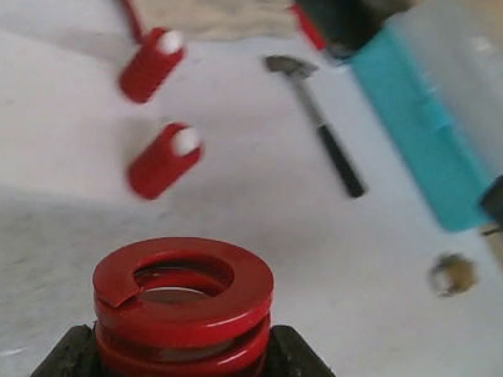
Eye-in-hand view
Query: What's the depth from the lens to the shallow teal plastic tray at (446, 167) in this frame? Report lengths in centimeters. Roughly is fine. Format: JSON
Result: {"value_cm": 54}
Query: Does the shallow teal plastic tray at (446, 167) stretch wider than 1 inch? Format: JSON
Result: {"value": true}
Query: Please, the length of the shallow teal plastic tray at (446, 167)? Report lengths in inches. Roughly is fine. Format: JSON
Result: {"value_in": 9}
